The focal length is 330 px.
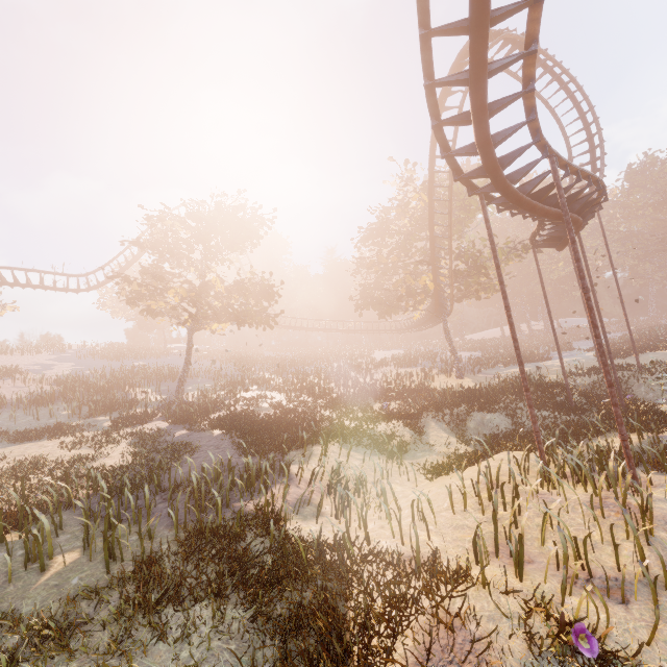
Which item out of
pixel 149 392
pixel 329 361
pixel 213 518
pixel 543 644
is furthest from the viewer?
pixel 329 361

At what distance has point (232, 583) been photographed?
650cm

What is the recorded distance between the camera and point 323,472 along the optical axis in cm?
1230

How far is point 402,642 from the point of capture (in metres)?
4.75

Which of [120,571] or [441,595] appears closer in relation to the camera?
[441,595]

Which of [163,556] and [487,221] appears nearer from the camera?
[163,556]

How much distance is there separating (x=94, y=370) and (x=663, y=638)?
42.1 m

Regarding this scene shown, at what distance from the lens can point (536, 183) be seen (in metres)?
9.89

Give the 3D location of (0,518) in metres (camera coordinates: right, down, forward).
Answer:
(-8.59, 4.77, 8.60)

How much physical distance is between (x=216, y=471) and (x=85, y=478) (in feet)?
17.2

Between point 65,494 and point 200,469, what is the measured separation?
13.5ft

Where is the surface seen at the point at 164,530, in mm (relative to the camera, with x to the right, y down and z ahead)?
(-4420, 5154, 8703)

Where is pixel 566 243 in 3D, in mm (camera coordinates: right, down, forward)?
(10859, -4203, 15547)

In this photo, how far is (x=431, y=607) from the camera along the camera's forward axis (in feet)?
17.7

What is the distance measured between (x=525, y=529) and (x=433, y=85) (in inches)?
410

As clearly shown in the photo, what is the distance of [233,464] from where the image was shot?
1335cm

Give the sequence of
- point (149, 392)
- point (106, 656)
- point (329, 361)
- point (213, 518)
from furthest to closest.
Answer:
point (329, 361) → point (149, 392) → point (213, 518) → point (106, 656)

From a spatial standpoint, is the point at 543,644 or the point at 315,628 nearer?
the point at 543,644

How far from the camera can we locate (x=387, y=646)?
15.7ft

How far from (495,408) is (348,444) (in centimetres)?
870

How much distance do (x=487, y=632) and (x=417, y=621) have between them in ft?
3.22

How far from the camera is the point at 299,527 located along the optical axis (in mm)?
9133

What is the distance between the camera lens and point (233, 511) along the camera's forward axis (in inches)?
363
